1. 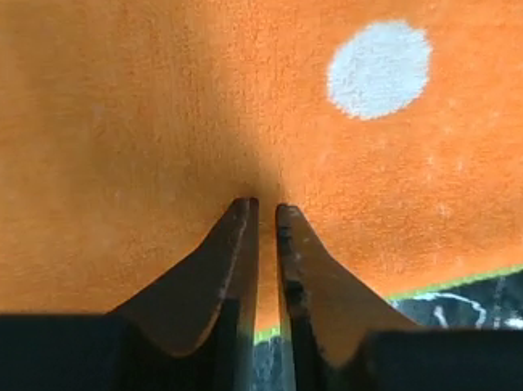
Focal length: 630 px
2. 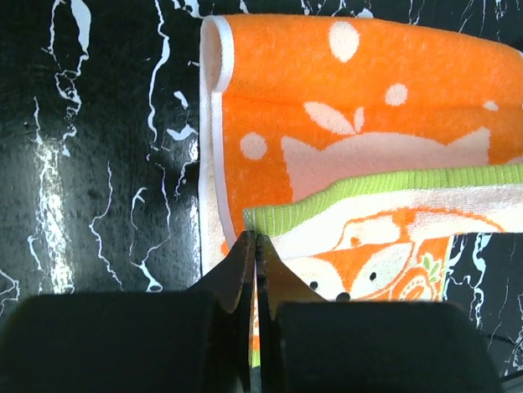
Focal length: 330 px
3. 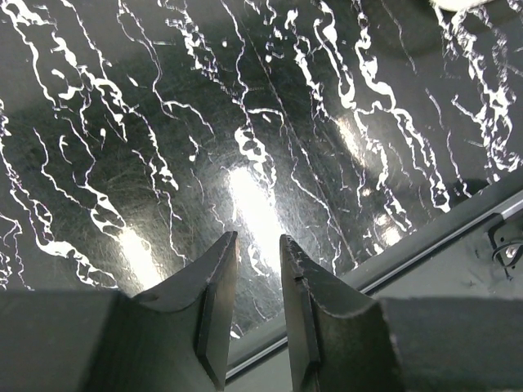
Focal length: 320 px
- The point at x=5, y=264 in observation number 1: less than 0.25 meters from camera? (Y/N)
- Y
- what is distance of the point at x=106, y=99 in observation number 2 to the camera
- 0.187 meters
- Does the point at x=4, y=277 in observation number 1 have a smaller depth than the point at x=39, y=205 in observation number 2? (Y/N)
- Y
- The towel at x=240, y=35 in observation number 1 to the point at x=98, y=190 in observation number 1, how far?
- 0.044 meters
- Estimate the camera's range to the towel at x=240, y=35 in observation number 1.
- 0.127 meters
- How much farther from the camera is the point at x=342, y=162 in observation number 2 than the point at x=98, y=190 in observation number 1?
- 0.100 meters
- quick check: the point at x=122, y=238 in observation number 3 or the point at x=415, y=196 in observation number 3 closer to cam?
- the point at x=122, y=238 in observation number 3
